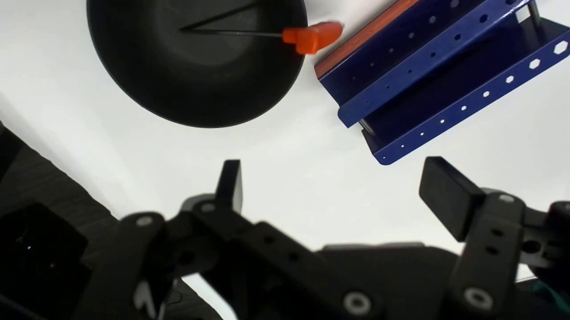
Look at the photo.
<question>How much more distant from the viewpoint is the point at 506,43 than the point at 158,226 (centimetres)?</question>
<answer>24.0 cm</answer>
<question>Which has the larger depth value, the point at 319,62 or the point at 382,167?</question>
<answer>The point at 382,167</answer>
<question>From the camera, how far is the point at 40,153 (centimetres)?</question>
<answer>41.8 cm</answer>
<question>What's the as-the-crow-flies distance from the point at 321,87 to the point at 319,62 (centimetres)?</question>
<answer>2.9 cm</answer>
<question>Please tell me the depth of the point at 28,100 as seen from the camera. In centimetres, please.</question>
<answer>38.0 cm</answer>
